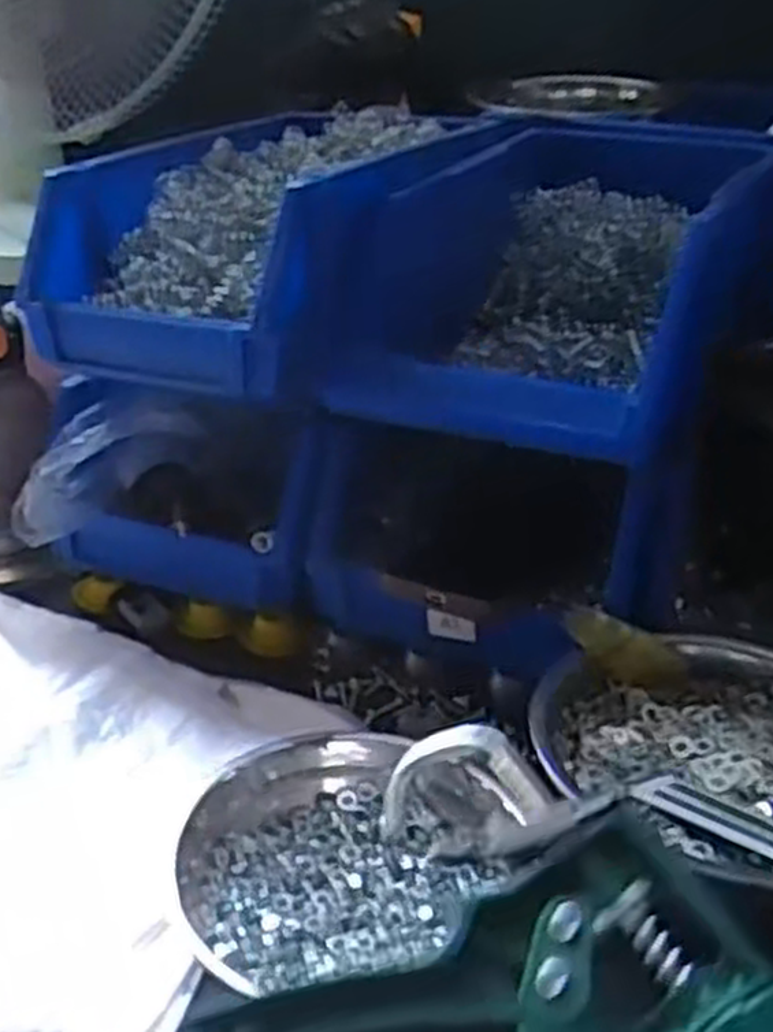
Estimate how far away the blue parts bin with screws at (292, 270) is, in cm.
76.4
